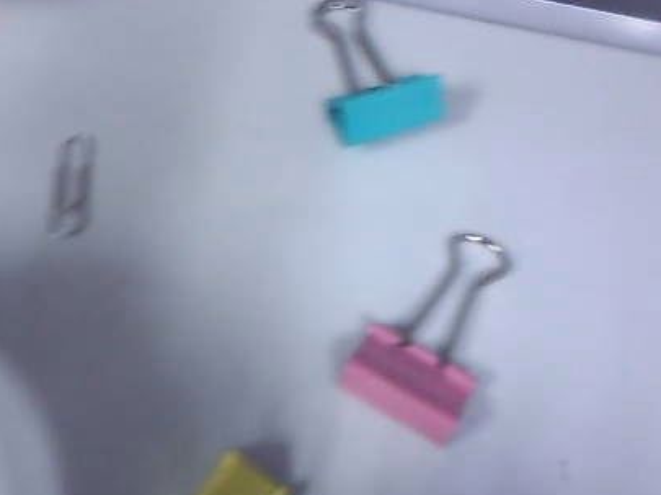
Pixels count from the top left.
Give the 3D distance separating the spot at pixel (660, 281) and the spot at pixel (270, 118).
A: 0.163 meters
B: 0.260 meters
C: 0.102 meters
C

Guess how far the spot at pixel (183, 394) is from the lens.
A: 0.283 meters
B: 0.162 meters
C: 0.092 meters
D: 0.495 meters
B

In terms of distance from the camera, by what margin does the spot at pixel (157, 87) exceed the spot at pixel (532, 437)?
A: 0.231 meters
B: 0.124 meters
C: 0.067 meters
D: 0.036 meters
D

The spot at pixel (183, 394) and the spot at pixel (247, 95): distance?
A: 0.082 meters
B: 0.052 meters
A

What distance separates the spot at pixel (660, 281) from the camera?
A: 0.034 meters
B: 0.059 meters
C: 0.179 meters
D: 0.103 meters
C

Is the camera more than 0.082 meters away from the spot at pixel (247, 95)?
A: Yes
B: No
A

